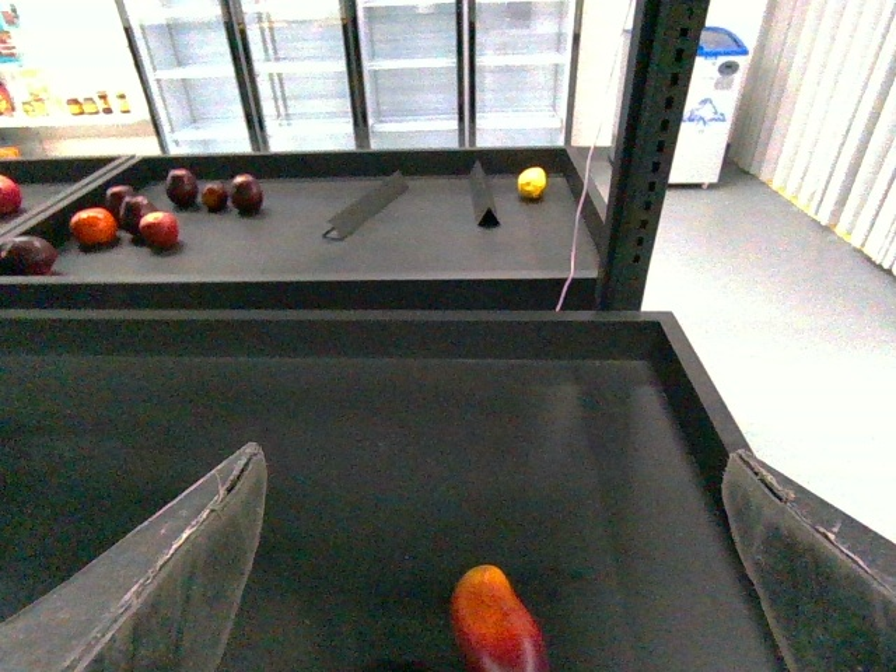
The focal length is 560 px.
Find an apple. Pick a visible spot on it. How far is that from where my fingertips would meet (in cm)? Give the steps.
Where the fingertips would meet: pixel (492, 467), depth ≈ 10.0 cm
Apple: pixel (160, 230), depth ≈ 116.1 cm
Forward = object depth − fingertip depth = 116.1 − 10.0 = 106.1 cm
Right of the fingertips ≈ -61.2 cm
Down from the fingertips ≈ -25.8 cm
Distance = √(forward² + right² + down²) = √(106.1² + (-61.2)² + (-25.8)²) = 125.2 cm
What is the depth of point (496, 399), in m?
0.75
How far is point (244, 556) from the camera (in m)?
0.09
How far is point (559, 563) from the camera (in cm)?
53.7
